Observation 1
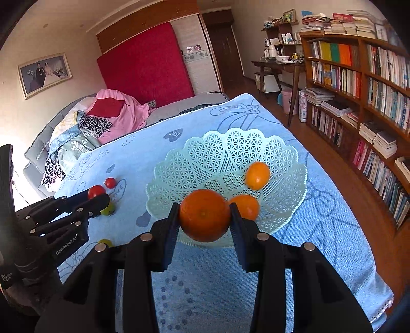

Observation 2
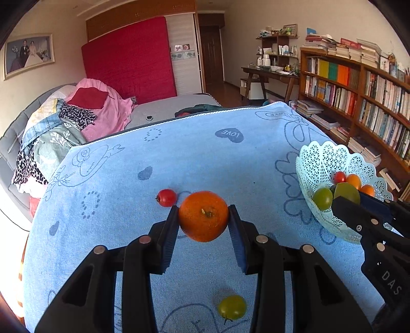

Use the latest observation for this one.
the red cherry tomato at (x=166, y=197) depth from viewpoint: 23 cm.
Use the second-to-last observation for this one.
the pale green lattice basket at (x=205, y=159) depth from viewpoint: 29 cm.
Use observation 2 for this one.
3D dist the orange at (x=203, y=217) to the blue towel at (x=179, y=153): 25 cm.
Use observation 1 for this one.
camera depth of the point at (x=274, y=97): 248 cm.
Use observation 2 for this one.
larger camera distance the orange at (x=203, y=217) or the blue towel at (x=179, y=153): The blue towel.
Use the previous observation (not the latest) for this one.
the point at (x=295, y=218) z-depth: 18 cm.
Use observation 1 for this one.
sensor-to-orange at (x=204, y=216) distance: 10 cm.
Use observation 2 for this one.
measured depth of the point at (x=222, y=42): 388 cm.
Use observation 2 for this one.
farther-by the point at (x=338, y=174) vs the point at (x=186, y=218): 11 cm.
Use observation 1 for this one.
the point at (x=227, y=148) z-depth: 29 cm.
